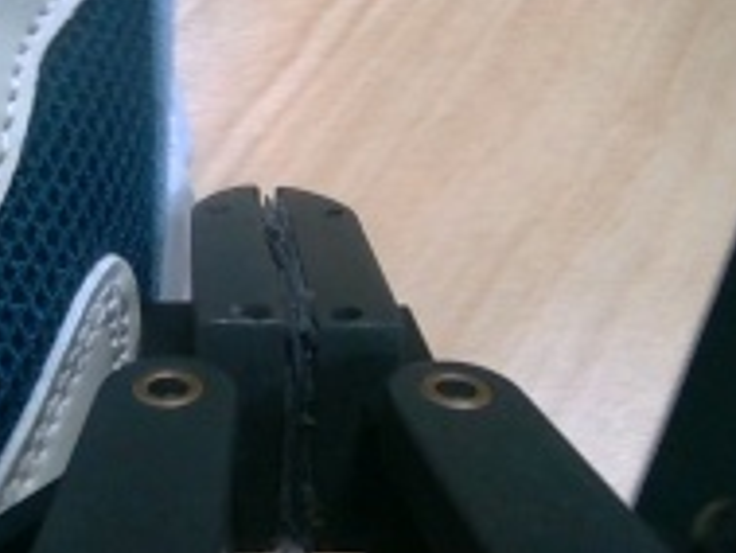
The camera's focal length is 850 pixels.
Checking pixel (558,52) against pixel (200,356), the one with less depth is pixel (200,356).
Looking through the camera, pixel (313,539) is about 8.5 centimetres away.
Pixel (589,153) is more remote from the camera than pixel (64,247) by 7.6 centimetres.
